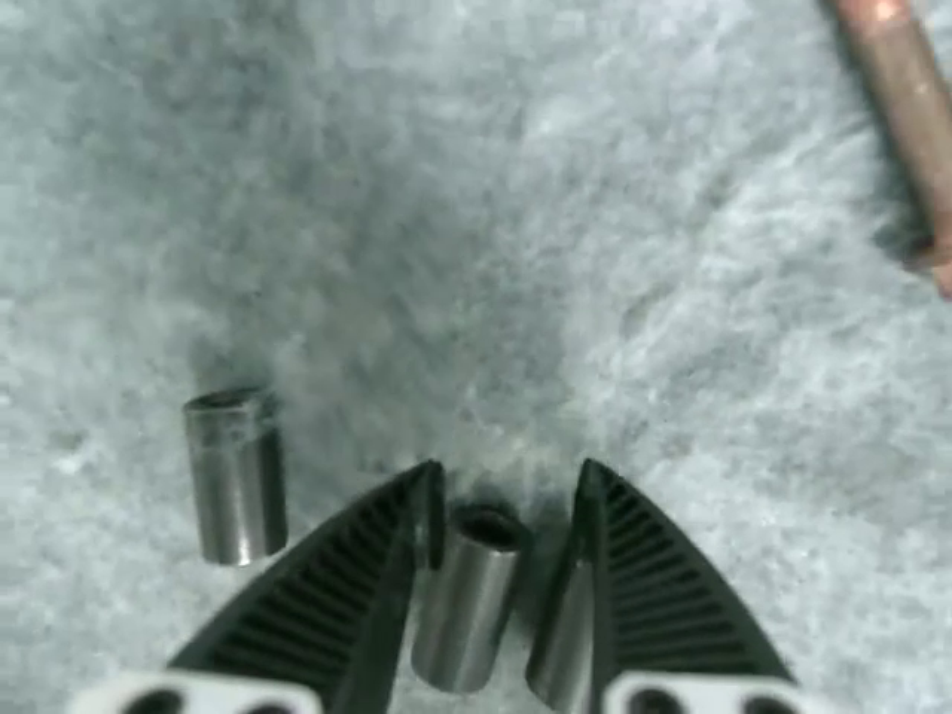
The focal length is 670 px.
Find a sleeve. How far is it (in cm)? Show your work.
Pixel: (469, 601)
Opposite edges: (427, 582), (510, 612)
Apparent span = √((510 - 427)² + (612 - 582)²) = 88 px
Actual span ≈ 1.8 cm
Depth = focal length · actual span / apparent span = 670 · 1.8 / 88 = 13.7 cm
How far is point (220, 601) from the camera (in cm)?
16.1
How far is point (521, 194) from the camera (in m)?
0.13
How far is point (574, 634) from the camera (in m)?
0.12
